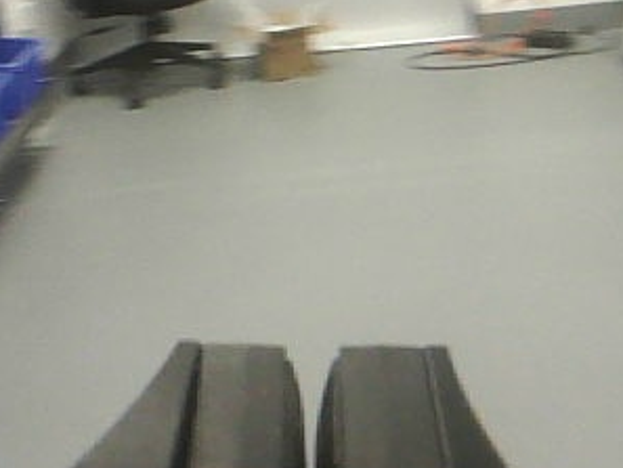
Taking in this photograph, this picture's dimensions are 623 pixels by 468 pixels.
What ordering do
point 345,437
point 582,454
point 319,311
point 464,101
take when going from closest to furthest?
point 345,437 < point 582,454 < point 319,311 < point 464,101

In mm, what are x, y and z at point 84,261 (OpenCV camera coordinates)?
(-543, 65, 2471)

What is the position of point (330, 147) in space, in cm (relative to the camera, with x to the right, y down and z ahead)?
(5.5, -25.1, 300.8)

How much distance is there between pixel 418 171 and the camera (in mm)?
2779

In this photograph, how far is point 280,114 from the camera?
3.347 m

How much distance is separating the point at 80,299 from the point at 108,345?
0.229 metres

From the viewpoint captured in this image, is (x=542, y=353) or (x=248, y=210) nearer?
(x=542, y=353)

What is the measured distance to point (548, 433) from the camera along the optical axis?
1689 mm

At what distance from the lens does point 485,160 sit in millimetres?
2791

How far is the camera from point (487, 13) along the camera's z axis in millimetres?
3783

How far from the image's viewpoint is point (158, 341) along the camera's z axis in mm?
2087

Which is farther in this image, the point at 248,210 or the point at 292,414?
the point at 248,210

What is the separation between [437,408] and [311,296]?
6.860 ft

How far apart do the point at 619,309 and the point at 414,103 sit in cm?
141.6

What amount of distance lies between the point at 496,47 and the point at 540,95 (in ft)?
1.973

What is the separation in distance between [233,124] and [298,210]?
30.07 inches

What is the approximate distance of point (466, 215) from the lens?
2.491 m

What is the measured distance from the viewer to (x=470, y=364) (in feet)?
6.228

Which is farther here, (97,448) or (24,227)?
(24,227)

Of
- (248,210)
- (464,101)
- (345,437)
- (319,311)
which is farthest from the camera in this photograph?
(464,101)

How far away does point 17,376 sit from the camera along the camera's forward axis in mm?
2012

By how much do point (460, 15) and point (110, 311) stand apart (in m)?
2.159

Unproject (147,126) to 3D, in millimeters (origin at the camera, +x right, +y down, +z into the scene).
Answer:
(-539, -352, 3374)
